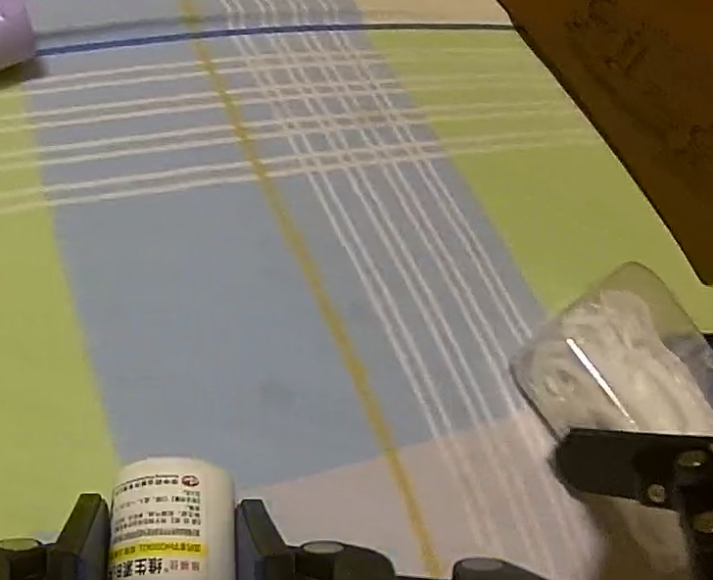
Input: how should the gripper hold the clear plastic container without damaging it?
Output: grip it gently so it doesn't get crushed
Input: Depth reading at point (182, 7) in millimetres?
Output: 275
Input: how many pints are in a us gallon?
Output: 8 pints
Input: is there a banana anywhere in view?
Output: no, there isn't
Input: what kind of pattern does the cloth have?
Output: a plaid check with thin stripes
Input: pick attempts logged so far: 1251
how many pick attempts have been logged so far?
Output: 1251 pick attempts have been logged so far.
Input: Which object has the greater depth, the checked tablecloth near (194, 264) or the small white pill bottle near (169, 557)?
Output: checked tablecloth
